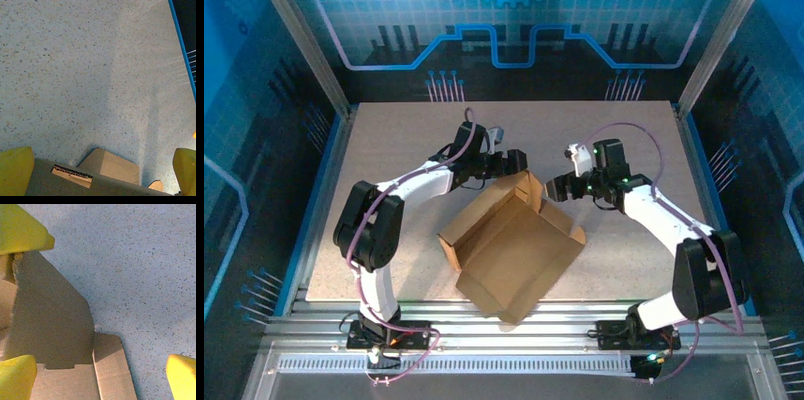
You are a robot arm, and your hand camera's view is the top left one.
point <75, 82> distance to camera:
237 millimetres.
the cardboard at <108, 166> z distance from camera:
246 millimetres.
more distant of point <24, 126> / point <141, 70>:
Point <141, 70>.
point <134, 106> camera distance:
320 millimetres.
